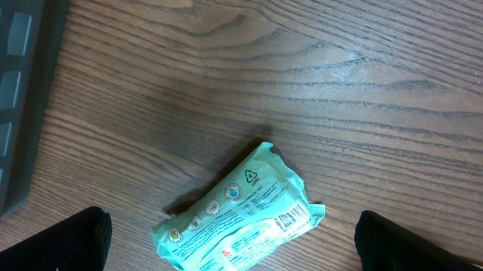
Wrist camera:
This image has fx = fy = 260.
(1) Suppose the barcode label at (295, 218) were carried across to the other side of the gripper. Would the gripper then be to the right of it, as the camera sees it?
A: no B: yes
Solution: B
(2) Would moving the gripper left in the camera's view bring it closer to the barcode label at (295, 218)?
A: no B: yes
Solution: A
